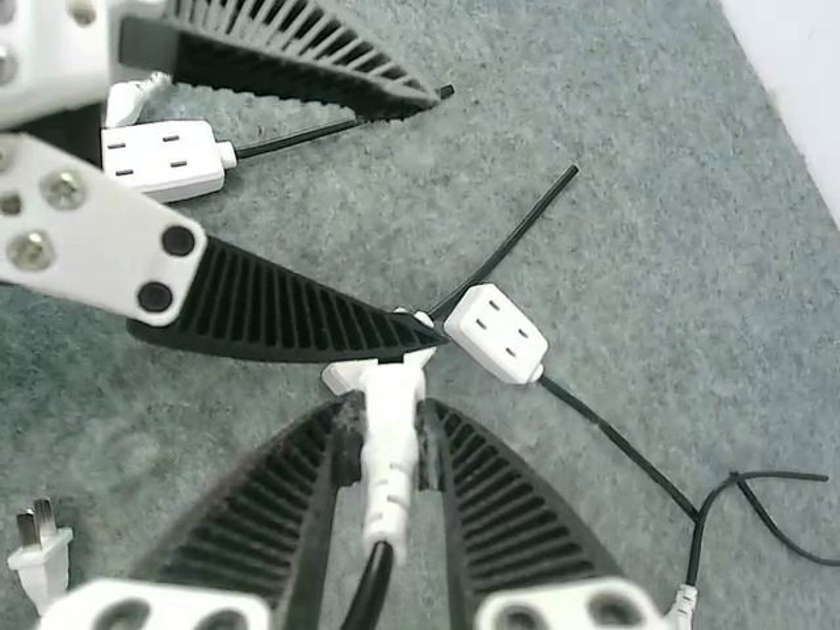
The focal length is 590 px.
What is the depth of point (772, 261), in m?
0.39
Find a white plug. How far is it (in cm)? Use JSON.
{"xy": [486, 324], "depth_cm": 28.5}
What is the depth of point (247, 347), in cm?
11.6
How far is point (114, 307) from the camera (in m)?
0.10
